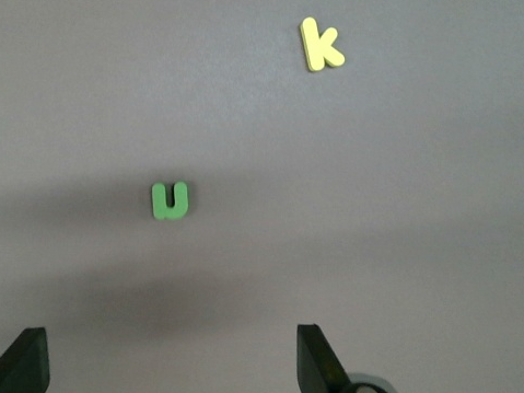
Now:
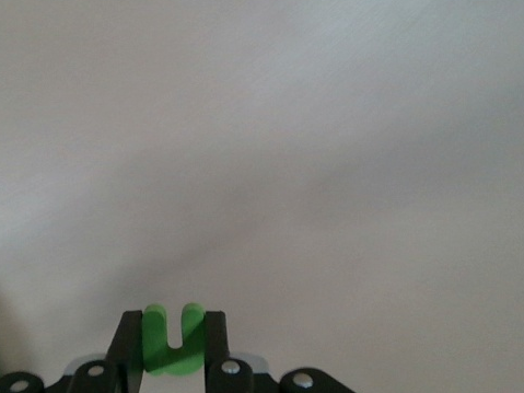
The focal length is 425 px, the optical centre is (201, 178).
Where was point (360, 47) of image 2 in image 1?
out of view
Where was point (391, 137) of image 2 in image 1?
out of view
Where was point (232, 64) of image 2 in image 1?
out of view
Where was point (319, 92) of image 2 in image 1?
out of view
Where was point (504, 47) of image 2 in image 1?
[48, 131]
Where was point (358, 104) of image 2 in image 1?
out of view
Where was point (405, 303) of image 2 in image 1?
out of view
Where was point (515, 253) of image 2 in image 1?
[15, 299]
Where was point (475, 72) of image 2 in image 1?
[21, 142]
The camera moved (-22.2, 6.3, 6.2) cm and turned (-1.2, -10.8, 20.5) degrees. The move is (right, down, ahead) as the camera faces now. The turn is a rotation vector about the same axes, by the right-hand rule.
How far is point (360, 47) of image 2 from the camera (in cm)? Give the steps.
In image 1: out of view, so can't triangulate
Depth by eye: about 24.2 cm
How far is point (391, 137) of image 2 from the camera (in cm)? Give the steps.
In image 1: out of view, so can't triangulate
Depth by eye: about 24.7 cm
